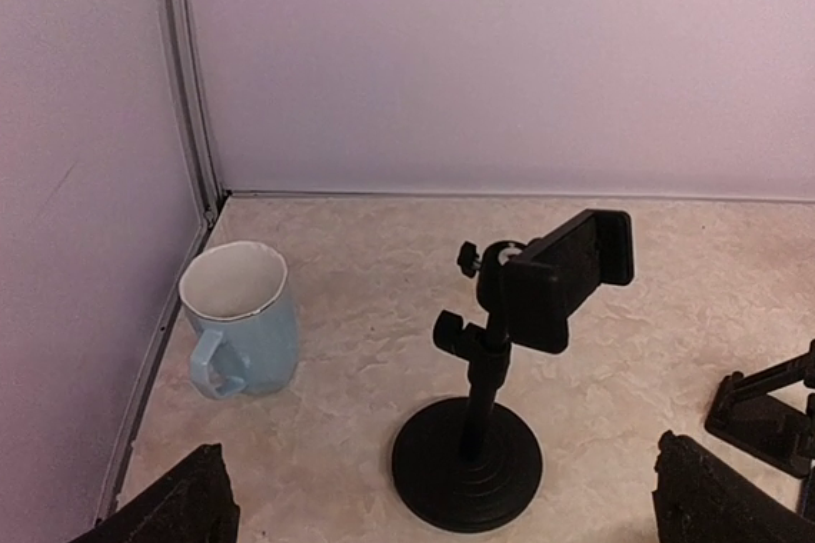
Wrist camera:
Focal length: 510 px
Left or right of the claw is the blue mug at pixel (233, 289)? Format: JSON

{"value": "left"}

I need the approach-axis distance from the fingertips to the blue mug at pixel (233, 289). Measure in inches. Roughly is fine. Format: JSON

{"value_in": 10}

